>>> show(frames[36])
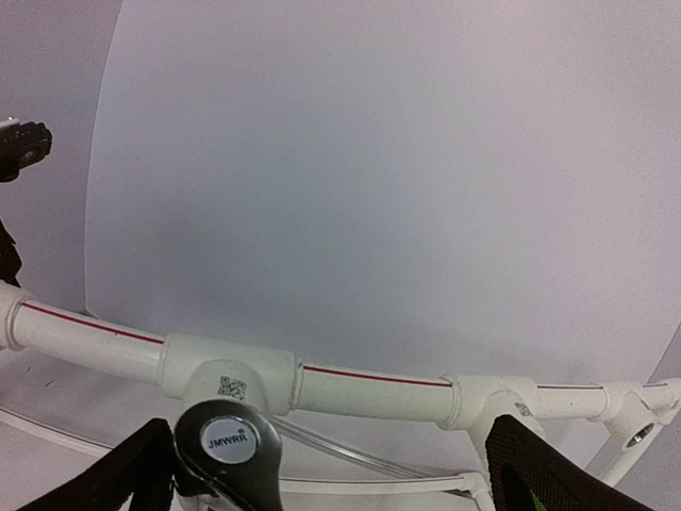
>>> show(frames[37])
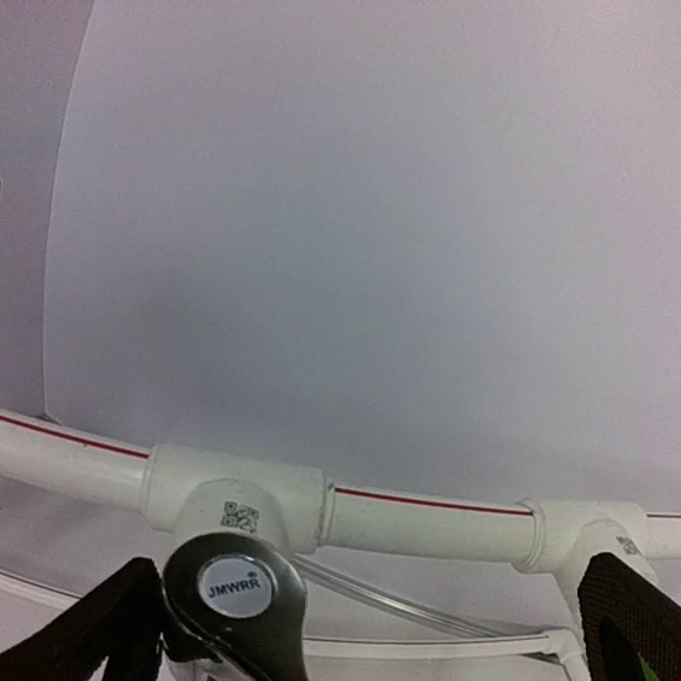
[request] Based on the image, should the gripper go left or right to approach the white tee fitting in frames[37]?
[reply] left
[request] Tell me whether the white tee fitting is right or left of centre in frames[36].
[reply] left
